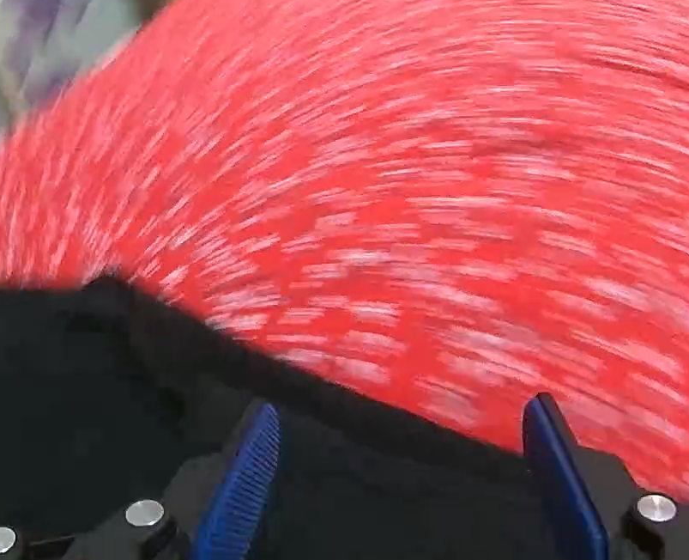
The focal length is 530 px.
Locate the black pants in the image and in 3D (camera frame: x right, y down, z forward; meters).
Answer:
(61, 384), at (-0.165, 0.060, 0.271)

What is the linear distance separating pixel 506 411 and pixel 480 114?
23.9cm

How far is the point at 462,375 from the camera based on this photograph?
229 mm

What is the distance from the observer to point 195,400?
232 millimetres

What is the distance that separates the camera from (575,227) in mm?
271

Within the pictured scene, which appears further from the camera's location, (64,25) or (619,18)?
(64,25)

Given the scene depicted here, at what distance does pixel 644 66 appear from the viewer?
366 mm

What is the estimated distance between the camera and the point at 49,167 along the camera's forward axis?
492 millimetres

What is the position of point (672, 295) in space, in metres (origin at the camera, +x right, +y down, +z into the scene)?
(0.159, 0.008, 0.223)

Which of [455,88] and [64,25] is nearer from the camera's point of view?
[455,88]

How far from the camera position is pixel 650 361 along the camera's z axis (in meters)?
0.205

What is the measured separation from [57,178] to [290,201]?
0.938ft

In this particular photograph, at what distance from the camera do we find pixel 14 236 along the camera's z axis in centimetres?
42.8

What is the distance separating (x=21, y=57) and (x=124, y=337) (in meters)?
1.646

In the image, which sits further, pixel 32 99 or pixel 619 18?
pixel 32 99

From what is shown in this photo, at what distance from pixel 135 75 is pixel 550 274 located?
571 millimetres

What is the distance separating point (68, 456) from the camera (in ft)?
0.792

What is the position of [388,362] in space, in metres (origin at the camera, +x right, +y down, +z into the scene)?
(0.020, 0.038, 0.245)
